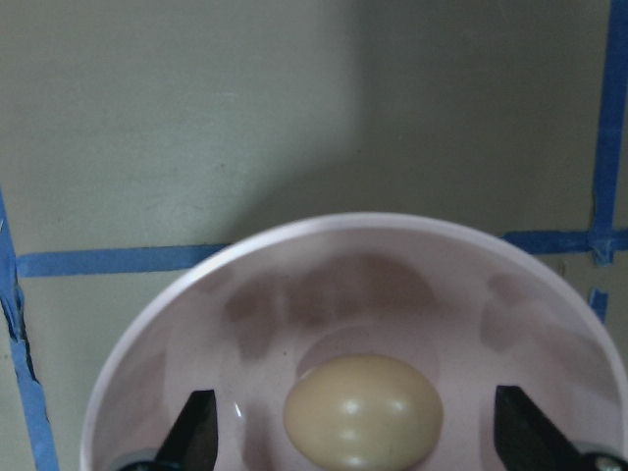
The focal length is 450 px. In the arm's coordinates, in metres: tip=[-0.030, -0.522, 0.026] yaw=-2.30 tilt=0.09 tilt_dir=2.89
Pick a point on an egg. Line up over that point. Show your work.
Egg: pixel (363, 412)
Spot straight below the gripper: (351, 400)
Gap right in the picture ≈ 0.003 m
Gap up in the picture ≈ -0.001 m
Picture right, in the arm's axes = (cos(yaw), sin(yaw)) = (cos(-2.30), sin(-2.30)) = (-0.666, -0.746)
Picture up, in the arm's axes = (-sin(yaw), cos(yaw)) = (0.746, -0.666)
Move = gap right * picture right + gap up * picture up = 0.003 * (-0.666, -0.746) + (-0.001) * (0.746, -0.666) = (-0.003, -0.002) m
New position = tip + move = (-0.030, -0.522) + (-0.003, -0.002) = (-0.033, -0.524) m
Length of the move = sqrt((-0.003)^2 + (-0.002)^2) = 0.004 m
Lined up before the move (within 0.02 m)? 0.004 < 0.02, so yes
